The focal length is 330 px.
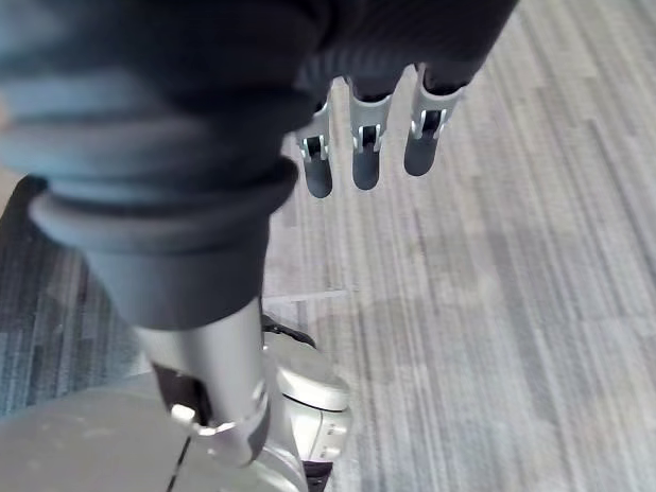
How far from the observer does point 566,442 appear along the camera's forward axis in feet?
1.616

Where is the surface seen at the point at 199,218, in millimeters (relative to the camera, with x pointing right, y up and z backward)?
(-24, 5, -60)

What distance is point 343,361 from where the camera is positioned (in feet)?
1.803

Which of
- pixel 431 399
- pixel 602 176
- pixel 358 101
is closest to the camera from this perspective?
pixel 358 101

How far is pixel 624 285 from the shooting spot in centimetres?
55.6

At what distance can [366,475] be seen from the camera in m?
0.495

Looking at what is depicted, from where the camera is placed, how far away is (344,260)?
0.605m

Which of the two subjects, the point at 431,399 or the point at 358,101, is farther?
the point at 431,399

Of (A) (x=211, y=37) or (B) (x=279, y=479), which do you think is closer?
(A) (x=211, y=37)

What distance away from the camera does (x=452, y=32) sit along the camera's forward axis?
0.072 metres

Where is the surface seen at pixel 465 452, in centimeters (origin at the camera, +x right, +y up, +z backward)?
(20.4, -30.8, -49.7)

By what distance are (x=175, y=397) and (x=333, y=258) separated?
52.2 centimetres

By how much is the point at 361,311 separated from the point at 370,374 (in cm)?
10.4

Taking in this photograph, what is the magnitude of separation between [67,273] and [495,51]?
39.05 inches

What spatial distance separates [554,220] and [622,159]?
0.555ft

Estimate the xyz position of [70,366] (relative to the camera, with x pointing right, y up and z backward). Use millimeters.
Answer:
(-486, -227, -597)

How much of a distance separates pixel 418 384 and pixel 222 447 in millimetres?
493

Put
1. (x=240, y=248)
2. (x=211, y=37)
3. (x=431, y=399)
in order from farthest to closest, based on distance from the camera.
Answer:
(x=431, y=399) > (x=240, y=248) > (x=211, y=37)

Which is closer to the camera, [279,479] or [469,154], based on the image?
[279,479]

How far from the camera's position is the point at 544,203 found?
615 mm

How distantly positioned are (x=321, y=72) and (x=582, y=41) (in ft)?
2.954

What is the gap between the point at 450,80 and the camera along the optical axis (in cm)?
12.1

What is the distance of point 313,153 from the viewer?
17.0cm
